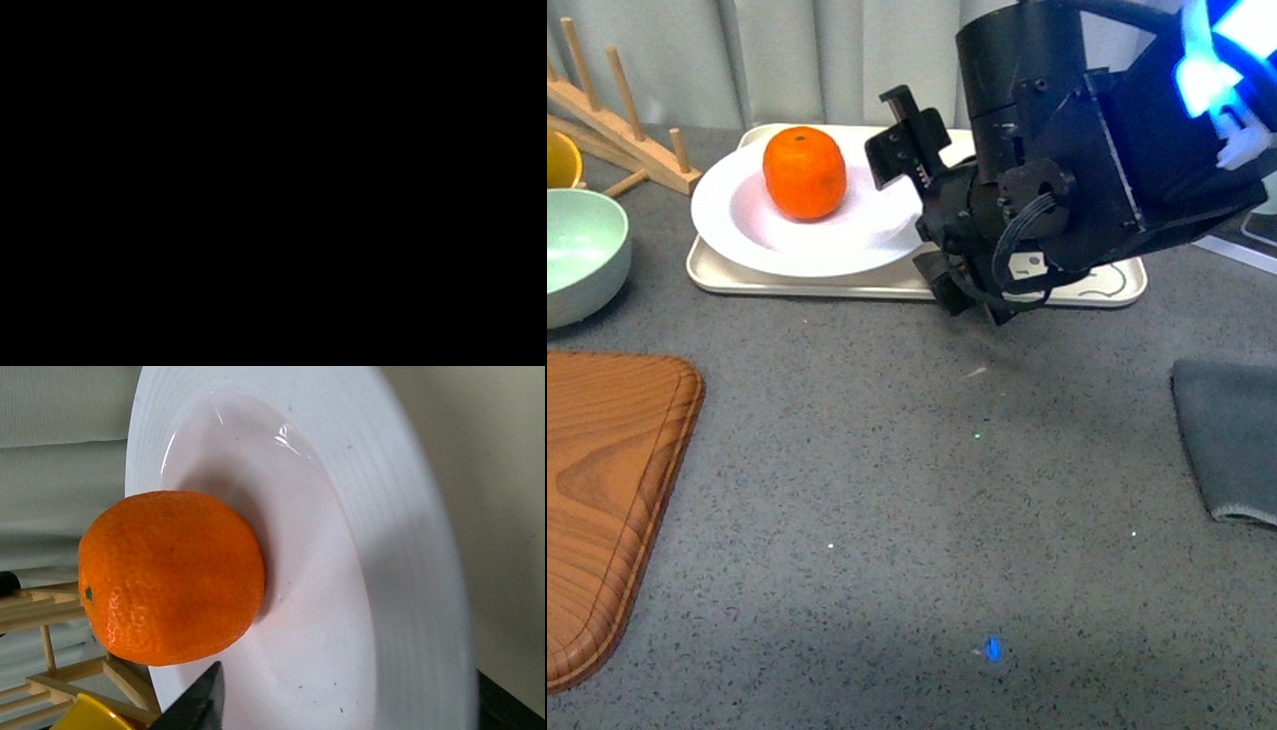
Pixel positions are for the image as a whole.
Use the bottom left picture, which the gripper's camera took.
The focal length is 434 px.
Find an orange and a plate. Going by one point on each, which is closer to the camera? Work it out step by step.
Orange: pixel (170, 576), depth: about 14.5 cm
Plate: pixel (382, 527), depth: about 9.3 cm
Compare the depths: 9.3 < 14.5
Answer: plate
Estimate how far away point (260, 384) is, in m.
0.13
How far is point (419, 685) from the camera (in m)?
0.09
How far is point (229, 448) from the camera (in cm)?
16.8
